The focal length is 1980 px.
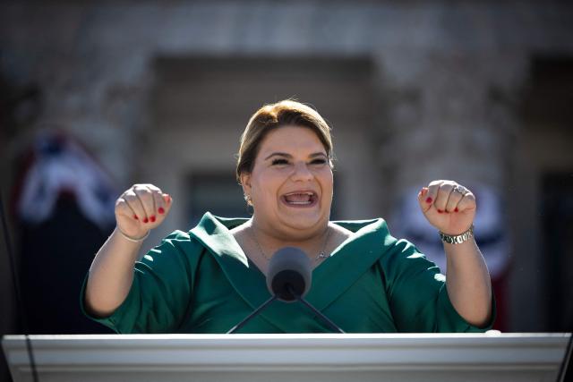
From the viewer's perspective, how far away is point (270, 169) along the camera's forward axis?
205 inches

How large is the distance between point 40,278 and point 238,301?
374 inches

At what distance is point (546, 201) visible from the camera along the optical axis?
17.9 meters

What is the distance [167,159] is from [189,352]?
14.7m

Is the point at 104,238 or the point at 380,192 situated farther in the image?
the point at 380,192

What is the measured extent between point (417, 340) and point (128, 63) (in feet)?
39.1

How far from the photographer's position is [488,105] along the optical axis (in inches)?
591

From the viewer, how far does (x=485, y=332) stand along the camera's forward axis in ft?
15.0

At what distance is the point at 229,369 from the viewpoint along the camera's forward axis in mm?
3477

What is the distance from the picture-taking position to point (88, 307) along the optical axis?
4.50m

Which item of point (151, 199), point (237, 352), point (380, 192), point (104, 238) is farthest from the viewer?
point (380, 192)

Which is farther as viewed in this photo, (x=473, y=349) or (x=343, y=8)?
(x=343, y=8)

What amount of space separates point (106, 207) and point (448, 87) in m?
2.75

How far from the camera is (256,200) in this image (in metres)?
5.34

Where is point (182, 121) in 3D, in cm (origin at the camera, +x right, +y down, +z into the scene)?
(-96, -64, 1814)

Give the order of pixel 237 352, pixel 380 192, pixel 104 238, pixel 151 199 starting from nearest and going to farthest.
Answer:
pixel 237 352, pixel 151 199, pixel 104 238, pixel 380 192

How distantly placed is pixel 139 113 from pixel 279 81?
2.62 m

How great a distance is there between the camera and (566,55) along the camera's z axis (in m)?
15.8

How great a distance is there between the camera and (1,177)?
15.1m

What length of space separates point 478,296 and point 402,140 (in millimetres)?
10649

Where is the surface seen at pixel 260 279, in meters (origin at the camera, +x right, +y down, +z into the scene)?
(-0.06, 0.22, 4.96)

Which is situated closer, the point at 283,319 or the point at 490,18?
the point at 283,319

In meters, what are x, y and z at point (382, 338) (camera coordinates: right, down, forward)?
(0.17, 0.26, 3.49)
